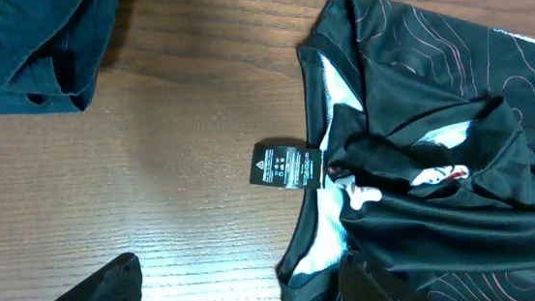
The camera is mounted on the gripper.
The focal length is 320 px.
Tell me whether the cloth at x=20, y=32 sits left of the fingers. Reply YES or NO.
YES
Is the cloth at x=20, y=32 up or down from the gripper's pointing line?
up
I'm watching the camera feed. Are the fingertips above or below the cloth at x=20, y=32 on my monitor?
below
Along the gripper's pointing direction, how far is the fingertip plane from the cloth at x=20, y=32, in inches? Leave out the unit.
3.7
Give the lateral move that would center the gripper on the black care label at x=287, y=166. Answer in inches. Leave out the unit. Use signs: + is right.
1.4
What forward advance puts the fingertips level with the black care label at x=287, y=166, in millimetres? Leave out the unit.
138
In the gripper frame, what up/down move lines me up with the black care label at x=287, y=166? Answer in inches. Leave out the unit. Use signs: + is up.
-1.5
